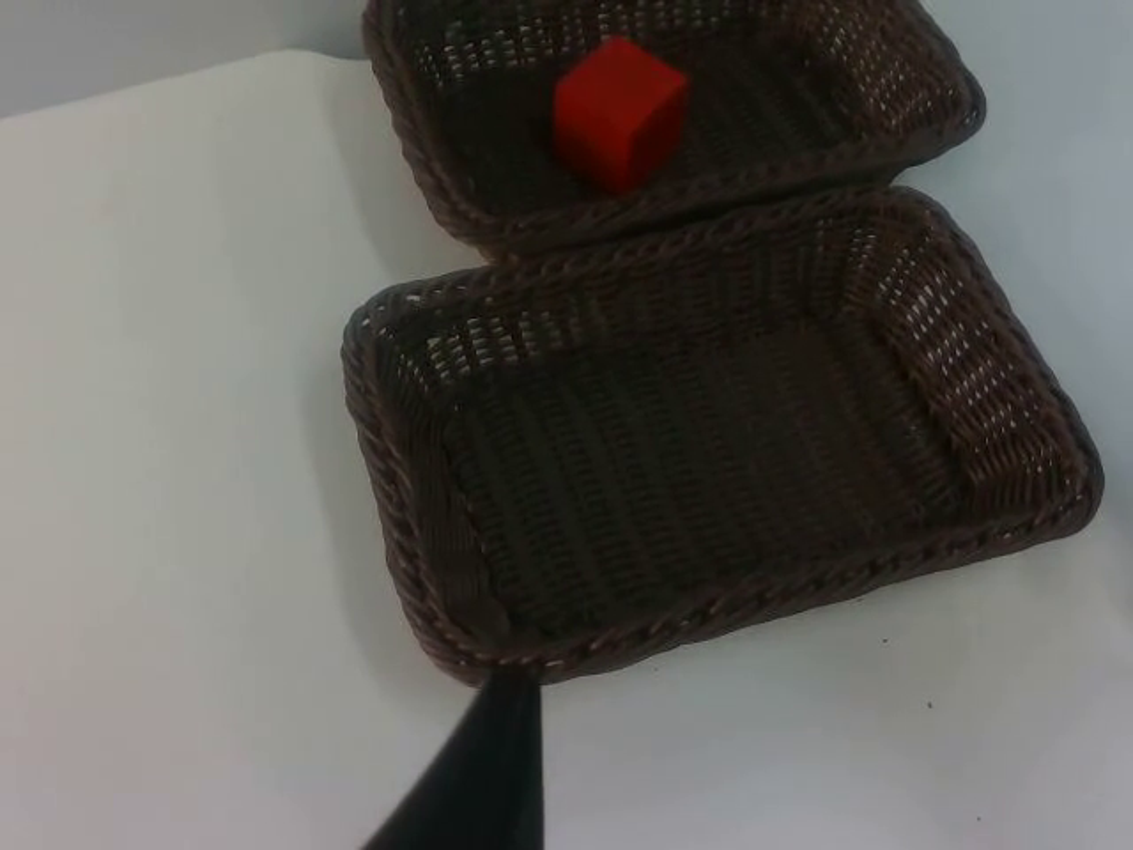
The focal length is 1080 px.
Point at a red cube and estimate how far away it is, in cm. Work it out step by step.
Position in the image: (620, 110)
Edges: (580, 172), (652, 56)
Size in the image = sqrt((652 - 580)^2 + (172 - 56)^2) = 137 px
True size: about 6.8 cm
Distance from the camera = focal length * true size / size in the image = 1080 * 6.8 / 137 = 53.6 cm
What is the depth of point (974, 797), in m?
0.443
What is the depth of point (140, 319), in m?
0.547
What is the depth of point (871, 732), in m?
0.455
